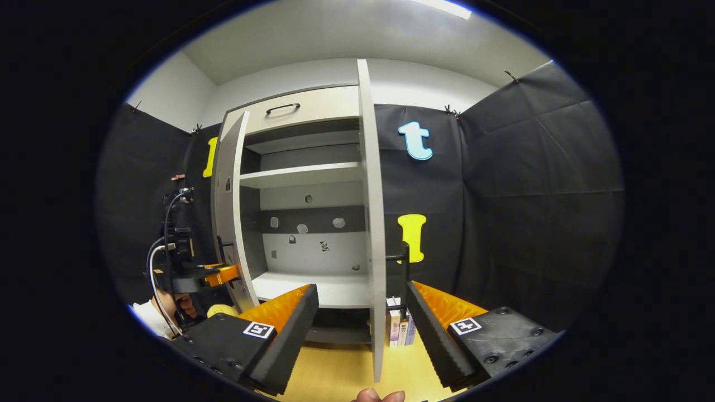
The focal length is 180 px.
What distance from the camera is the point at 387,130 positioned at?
0.905m

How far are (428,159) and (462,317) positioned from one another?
0.971 m

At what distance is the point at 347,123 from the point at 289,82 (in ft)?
3.301

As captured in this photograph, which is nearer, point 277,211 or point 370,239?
point 370,239

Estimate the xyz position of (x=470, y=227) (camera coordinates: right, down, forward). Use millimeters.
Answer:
(637, 143, 874)

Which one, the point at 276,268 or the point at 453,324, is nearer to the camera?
the point at 453,324

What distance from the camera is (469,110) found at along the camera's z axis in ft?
2.625

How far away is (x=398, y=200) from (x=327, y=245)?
1.414 ft

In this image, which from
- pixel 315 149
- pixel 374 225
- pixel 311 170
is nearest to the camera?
pixel 374 225

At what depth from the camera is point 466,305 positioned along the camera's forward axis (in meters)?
0.084

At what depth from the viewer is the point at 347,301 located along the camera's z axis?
0.479m

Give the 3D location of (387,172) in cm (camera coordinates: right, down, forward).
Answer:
(15.0, -19.2, 89.1)

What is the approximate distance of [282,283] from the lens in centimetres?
58.8

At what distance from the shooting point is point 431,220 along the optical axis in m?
0.903

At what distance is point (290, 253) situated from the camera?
0.735 metres

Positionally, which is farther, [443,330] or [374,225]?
[374,225]

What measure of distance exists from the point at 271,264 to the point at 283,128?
2.197 feet

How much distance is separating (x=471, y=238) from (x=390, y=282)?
0.536 meters

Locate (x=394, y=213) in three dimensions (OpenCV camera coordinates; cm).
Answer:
(18.2, 4.4, 88.7)

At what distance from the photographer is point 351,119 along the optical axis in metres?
0.451

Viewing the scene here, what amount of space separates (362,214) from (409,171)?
385 mm

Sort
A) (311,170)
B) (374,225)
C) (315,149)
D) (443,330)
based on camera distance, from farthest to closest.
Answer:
1. (315,149)
2. (311,170)
3. (374,225)
4. (443,330)

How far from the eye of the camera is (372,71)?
3.204ft
